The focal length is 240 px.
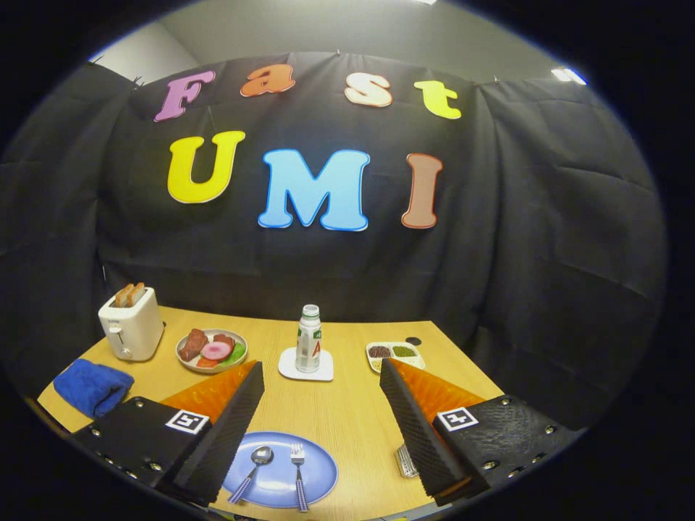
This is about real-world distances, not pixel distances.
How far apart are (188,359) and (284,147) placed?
71.2cm

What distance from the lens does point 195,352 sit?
44.3 cm

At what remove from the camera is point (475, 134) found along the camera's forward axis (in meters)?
0.68

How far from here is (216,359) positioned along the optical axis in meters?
0.43

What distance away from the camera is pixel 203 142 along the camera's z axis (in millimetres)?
575

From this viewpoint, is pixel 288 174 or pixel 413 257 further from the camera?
pixel 413 257

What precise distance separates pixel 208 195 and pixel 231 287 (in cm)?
35.0

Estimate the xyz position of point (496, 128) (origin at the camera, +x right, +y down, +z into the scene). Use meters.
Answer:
(0.615, -0.609, 0.661)

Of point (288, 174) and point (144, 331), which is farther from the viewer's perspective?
point (288, 174)

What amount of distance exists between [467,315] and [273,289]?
2.402 feet

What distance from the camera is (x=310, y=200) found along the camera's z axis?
2.202ft

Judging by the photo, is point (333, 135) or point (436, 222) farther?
point (436, 222)

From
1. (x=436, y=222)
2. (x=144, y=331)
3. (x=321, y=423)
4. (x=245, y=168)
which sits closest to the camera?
(x=321, y=423)

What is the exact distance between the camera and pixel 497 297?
0.78m

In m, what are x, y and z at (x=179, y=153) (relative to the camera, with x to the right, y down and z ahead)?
(-0.546, -0.427, 0.566)

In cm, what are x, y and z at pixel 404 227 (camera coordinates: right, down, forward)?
(18.1, -12.0, 73.1)

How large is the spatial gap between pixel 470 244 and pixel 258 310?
2.536 feet

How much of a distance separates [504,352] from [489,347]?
0.257 feet

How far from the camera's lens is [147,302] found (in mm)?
413

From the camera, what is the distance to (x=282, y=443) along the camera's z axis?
256 millimetres

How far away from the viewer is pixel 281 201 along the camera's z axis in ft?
2.17

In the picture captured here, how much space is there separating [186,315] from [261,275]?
32.9cm

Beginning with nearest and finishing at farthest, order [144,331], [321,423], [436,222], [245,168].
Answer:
[321,423], [144,331], [245,168], [436,222]
